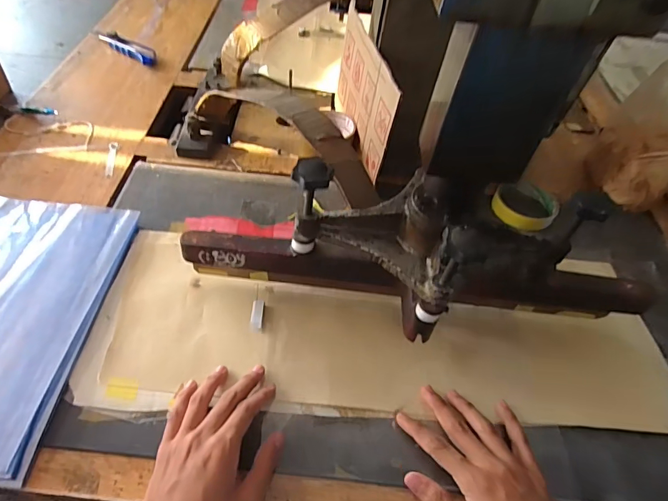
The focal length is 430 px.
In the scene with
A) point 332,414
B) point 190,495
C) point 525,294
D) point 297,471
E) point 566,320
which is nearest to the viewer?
point 190,495

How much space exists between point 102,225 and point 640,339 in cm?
63.9

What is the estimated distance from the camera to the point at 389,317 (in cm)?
46.9

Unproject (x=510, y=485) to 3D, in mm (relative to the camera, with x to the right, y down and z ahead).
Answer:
(140, 190, 351)

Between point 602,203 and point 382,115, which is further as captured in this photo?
point 382,115

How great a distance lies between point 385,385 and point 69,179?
509mm

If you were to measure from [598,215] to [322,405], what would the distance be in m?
0.29

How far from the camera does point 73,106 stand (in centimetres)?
71.0

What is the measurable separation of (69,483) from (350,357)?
0.27 m

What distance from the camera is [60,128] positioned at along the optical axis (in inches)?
25.69

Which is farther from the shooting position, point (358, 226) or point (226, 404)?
point (358, 226)

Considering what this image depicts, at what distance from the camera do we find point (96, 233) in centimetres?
49.7

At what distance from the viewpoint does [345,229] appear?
1.340 ft

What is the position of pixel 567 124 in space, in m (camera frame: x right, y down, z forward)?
(0.414, -0.225, 0.817)

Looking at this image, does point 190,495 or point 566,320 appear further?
point 566,320

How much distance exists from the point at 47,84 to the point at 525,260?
2.713 ft

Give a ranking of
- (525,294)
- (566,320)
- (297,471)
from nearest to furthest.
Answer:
(297,471), (525,294), (566,320)

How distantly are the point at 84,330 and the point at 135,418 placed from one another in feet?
0.36

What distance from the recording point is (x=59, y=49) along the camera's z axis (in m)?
0.86

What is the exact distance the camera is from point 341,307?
47.4 centimetres

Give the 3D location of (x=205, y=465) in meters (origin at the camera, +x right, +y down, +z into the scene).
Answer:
(-0.100, 0.167, 0.318)

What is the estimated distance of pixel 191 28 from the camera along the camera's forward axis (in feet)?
3.09

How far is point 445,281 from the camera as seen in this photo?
36.4 centimetres
